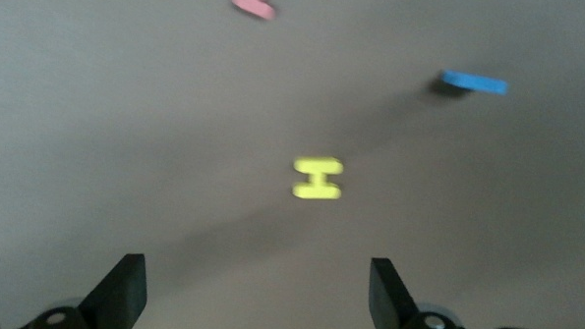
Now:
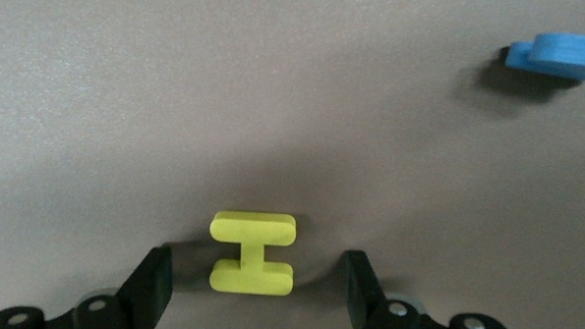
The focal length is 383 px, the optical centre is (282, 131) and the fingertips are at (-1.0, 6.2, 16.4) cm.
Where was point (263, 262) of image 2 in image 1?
[323, 182]
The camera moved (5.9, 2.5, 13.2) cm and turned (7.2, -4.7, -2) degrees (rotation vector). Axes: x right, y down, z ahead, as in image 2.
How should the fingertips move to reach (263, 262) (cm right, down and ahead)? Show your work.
Same point in image 1: (323, 182)
Lens distortion: small
Corrected for the turn = (323, 182) rotated by (-7.2, 4.7, 2) degrees = (354, 235)
Shift in x = 354 − 263 = 91 px
Pixels from centre = 354 − 282 = 72 px
Depth = (focal length × move right − pixels from centre × move ahead) / shift = (383 × 5.9 − 72 × 13.2) / 91 = (2259.7 − 950.4) / 91 = 1309.3 / 91 = 14.4 cm
Right of the camera = (x − centre x) × depth / focal length = (263 − 282) × 14.4 / 383 = -0.7 cm
Down from the camera = (y − centre y) × depth / focal length = (262 − 131) × 14.4 / 383 = 4.9 cm
From the fingertips = (right, down, depth) − fingertips = (-0.7, 4.9, 14.4) − (-1.0, 6.2, 16.4) = (0.3, -1.3, -2.0) cm
Would closing now pinch that exact spot? maybe
